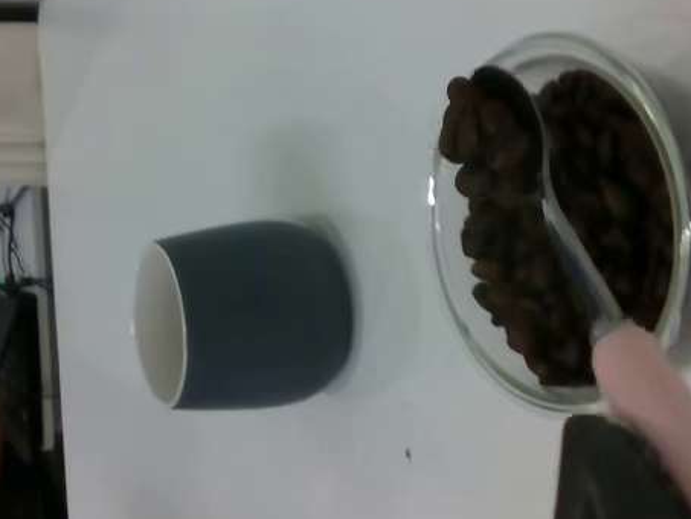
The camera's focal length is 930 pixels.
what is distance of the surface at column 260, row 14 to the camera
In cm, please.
52.8 cm
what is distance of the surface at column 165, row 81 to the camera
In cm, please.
67.0 cm
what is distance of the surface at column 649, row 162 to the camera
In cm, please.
22.3 cm
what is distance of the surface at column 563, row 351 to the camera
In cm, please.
23.9 cm
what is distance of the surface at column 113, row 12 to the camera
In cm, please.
76.8 cm
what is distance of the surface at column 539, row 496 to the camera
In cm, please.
35.7 cm
